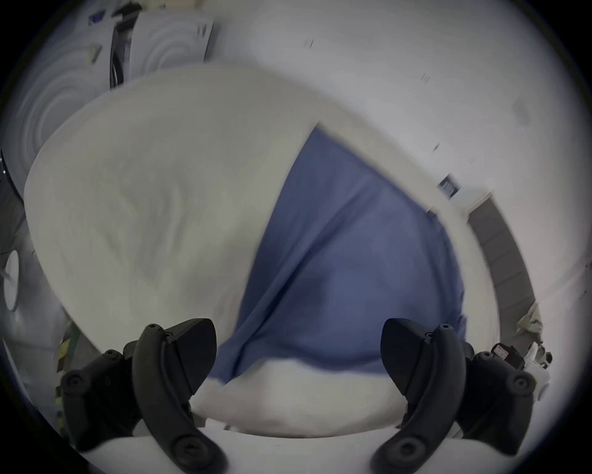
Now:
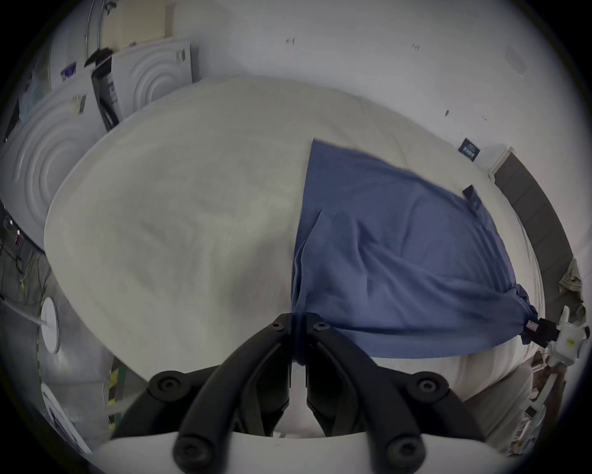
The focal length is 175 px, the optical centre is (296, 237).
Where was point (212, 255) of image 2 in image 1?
[178, 232]
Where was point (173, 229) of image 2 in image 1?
[149, 201]
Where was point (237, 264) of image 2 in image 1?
[198, 243]
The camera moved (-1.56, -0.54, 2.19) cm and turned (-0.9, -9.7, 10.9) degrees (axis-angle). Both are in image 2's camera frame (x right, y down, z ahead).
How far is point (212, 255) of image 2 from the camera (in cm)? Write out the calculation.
Match in image 1: (178, 232)
Lens distortion: too large to triangulate
Depth ≈ 17.8 cm
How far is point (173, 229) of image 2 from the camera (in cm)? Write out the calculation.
Match in image 1: (149, 201)
Lens distortion: too large to triangulate
Depth ≈ 18.4 cm
